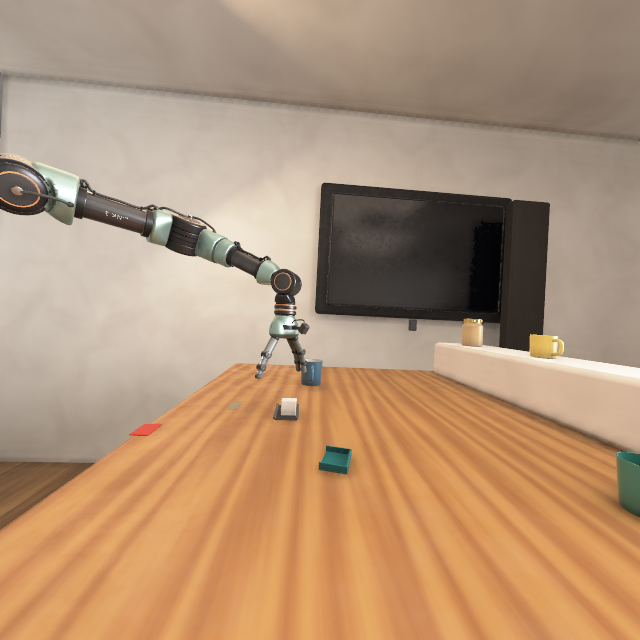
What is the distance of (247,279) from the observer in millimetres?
2101

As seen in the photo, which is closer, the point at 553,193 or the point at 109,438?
the point at 109,438

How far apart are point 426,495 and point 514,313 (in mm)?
1877

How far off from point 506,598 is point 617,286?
3074 mm

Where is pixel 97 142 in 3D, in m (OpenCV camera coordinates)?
(-1.586, -1.265, 2.020)

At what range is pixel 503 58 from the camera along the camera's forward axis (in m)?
1.67

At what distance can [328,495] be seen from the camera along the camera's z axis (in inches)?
16.68

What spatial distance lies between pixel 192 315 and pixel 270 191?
108.3 centimetres

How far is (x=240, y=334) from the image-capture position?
2.10 m

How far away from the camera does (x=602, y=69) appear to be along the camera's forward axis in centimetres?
170.7

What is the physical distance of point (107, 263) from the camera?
2.03 m

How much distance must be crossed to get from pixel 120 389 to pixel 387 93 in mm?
2817

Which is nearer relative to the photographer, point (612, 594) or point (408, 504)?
point (612, 594)

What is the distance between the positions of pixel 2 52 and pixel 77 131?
0.51 meters

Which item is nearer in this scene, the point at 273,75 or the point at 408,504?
the point at 408,504

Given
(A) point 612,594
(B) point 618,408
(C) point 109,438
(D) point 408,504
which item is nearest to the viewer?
(A) point 612,594

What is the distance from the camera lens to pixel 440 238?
2107 millimetres

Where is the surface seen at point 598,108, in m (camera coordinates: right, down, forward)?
(1.969, -1.496, 2.004)

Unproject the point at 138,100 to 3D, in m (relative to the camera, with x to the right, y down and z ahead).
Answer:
(-1.305, -1.578, 2.038)

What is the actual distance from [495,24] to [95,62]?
240.4 centimetres

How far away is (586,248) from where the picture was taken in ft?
7.50

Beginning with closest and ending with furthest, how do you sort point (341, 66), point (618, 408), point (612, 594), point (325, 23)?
point (612, 594), point (618, 408), point (325, 23), point (341, 66)

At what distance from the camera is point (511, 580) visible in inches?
11.67
